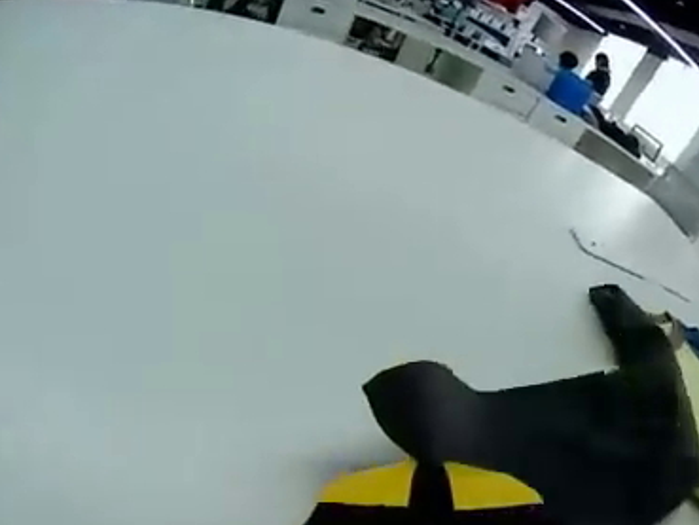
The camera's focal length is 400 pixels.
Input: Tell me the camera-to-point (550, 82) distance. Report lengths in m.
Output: About 2.282 m.
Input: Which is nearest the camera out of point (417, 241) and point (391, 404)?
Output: That's point (391, 404).
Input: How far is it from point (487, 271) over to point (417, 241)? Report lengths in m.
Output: Estimated: 0.062 m.
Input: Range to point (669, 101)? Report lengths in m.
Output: Maybe 4.025 m.
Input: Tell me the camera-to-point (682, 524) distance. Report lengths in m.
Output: Approximately 0.153 m.
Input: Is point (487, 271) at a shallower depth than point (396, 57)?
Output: yes
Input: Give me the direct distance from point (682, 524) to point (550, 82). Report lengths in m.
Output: Estimated: 2.792 m.
